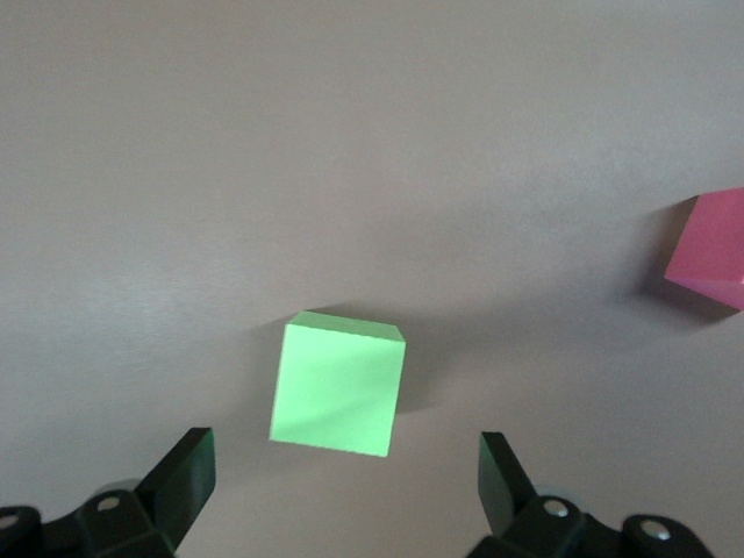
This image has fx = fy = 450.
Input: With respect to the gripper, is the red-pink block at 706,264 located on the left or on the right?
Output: Right
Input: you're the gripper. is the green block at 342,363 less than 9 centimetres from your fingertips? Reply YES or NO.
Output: YES
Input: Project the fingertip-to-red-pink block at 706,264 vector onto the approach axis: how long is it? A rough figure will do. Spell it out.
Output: Eleven centimetres
